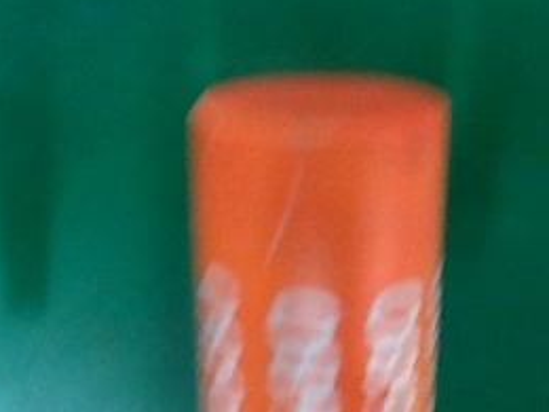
> Compute the norm of the vector from the point at (370, 341) to the orange cylinder at (315, 309). Measure in centimeters. Reply in plain English.
1.2 centimetres or so.
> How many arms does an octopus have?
Eight arms
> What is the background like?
Plain green, blurry
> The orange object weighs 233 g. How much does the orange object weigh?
The orange object weighs 233 g.
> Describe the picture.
A blurry close-up shows an orange, cylinder-like object with whitish markings against a green background.
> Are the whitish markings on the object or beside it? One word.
On
